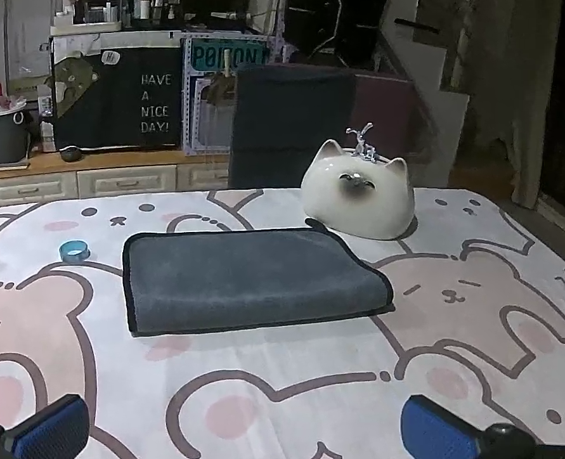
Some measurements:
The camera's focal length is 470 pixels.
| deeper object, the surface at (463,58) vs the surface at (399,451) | the surface at (463,58) |
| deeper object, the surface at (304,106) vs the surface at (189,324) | the surface at (304,106) |
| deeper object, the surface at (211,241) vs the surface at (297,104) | the surface at (297,104) |
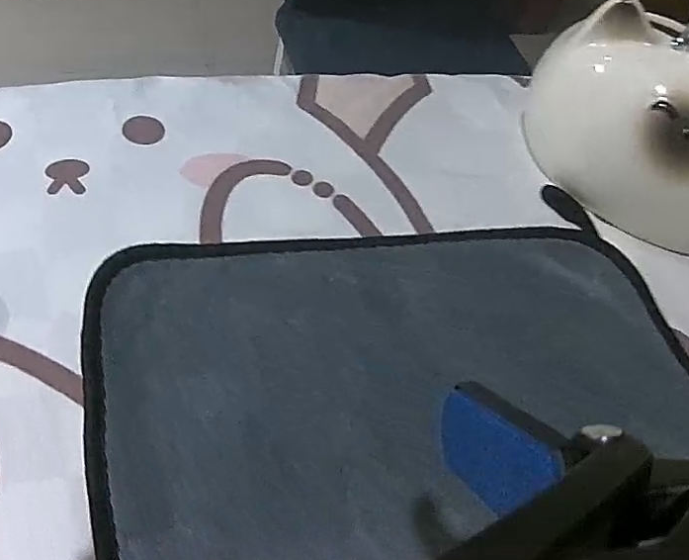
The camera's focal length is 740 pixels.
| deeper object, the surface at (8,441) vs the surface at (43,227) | the surface at (43,227) |
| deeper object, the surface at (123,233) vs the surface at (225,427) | the surface at (123,233) |
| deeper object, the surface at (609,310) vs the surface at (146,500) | the surface at (609,310) |
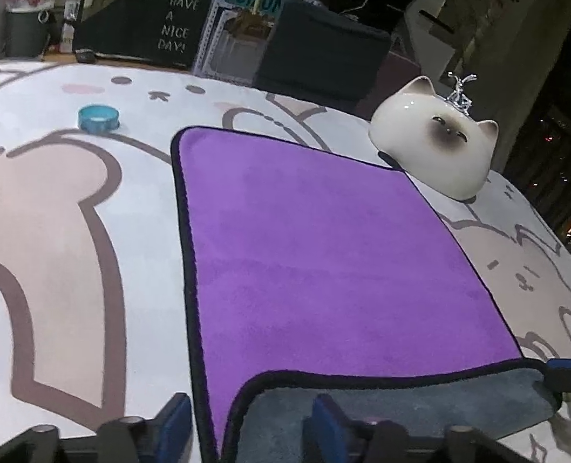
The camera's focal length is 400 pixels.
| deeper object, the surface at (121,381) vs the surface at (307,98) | the surface at (307,98) |
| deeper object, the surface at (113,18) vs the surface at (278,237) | the surface at (113,18) |
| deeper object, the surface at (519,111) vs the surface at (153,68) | the surface at (519,111) |
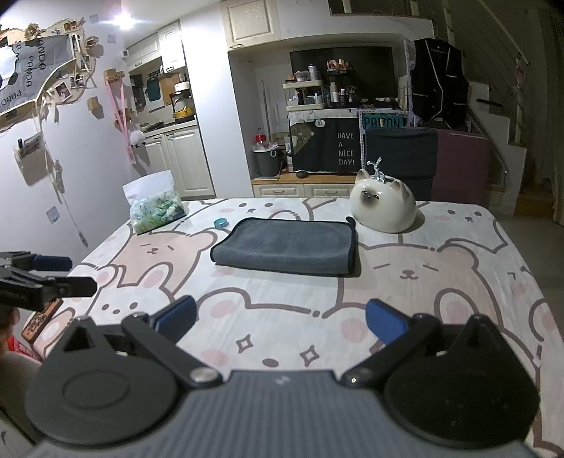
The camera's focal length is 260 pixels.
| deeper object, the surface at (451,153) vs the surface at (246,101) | the surface at (246,101) |
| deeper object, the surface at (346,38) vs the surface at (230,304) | the surface at (346,38) |
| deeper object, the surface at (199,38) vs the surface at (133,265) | the surface at (199,38) |
